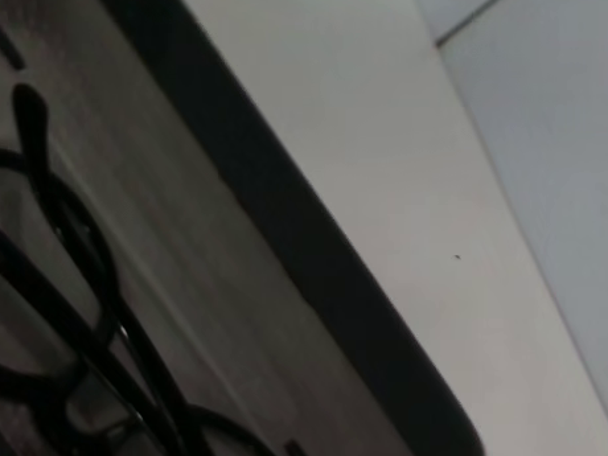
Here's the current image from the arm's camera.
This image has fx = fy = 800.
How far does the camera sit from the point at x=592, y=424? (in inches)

~15.3 in

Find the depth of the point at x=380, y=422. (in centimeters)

~15.4 cm

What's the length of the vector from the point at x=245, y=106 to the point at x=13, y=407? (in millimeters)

~84 mm

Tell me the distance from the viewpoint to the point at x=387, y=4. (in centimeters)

~43.1 cm

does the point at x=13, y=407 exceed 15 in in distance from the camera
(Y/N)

N

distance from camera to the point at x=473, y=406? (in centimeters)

~32.1 cm

